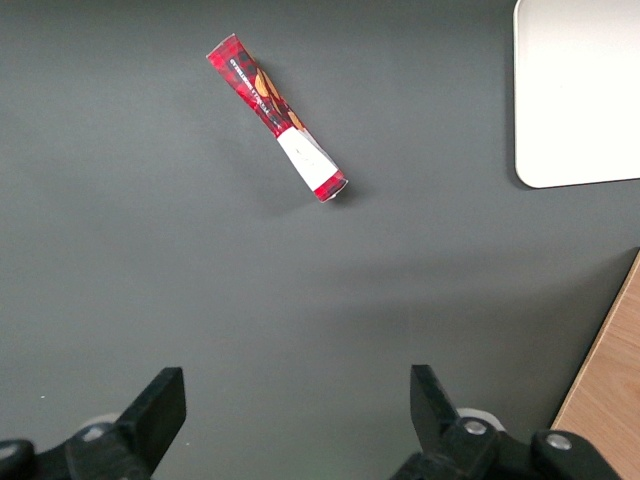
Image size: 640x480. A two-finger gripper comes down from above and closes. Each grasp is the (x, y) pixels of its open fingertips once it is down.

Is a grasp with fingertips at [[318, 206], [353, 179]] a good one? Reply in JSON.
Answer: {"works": false, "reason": "off_balance"}

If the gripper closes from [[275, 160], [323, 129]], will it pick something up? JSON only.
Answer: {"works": true}

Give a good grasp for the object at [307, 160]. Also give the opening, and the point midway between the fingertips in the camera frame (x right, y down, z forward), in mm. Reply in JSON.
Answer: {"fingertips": [[263, 135], [297, 107]], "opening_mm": 53, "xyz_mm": [-50, -148, 463]}

